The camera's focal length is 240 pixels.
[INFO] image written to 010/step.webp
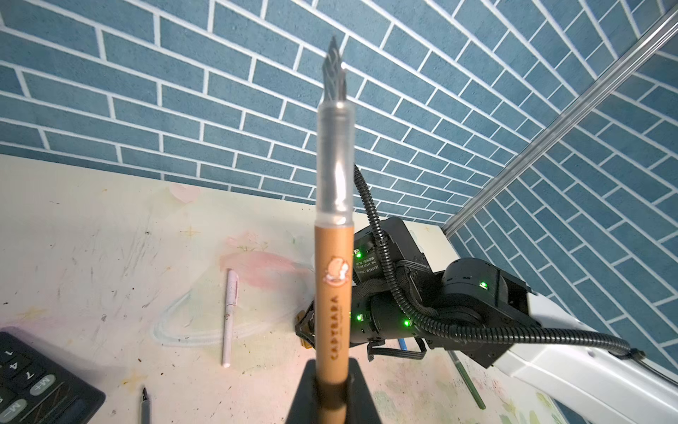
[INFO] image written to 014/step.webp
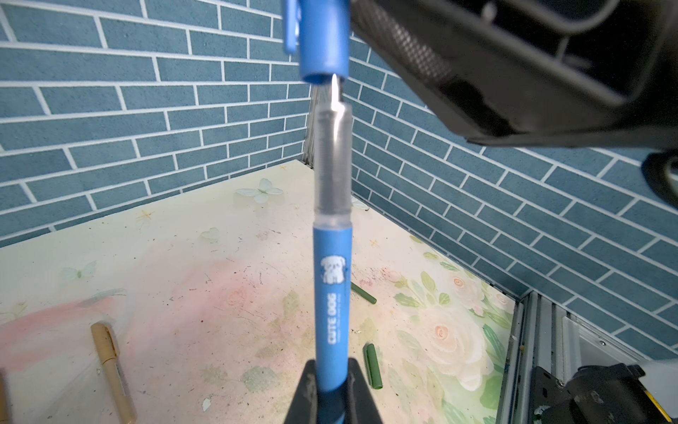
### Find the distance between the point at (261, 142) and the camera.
Close to 26.1 inches.

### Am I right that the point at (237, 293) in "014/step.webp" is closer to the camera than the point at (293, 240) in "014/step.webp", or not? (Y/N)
Y

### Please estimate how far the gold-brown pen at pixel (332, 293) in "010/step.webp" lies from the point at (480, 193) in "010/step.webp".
Roughly 35.3 inches.

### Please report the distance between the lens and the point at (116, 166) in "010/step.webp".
Depth: 16.8 inches.

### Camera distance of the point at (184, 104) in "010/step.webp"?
I'd say 15.2 inches.

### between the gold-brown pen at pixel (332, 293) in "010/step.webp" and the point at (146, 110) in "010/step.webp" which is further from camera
The point at (146, 110) in "010/step.webp" is the farther one.

